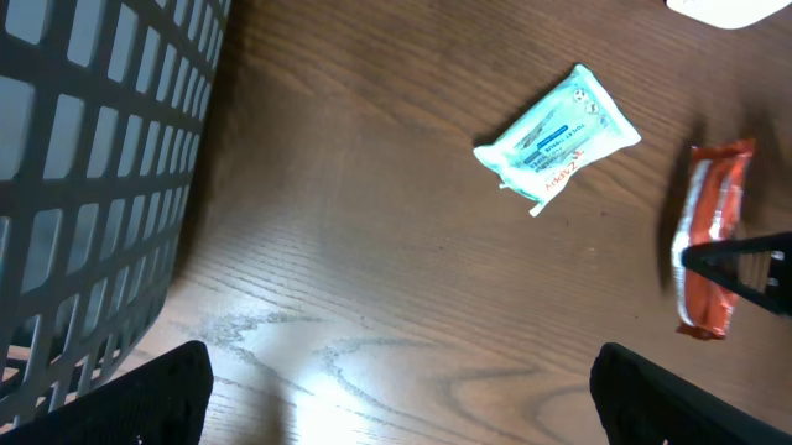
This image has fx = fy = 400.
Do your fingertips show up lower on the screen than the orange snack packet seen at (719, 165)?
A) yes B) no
A

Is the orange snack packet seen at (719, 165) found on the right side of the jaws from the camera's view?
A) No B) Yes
B

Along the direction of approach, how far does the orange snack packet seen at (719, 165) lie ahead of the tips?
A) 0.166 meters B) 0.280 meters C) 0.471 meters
B

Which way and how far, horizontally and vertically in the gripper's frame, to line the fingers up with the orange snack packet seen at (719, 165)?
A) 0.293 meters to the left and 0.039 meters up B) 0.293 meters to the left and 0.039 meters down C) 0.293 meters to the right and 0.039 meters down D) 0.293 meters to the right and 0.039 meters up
C

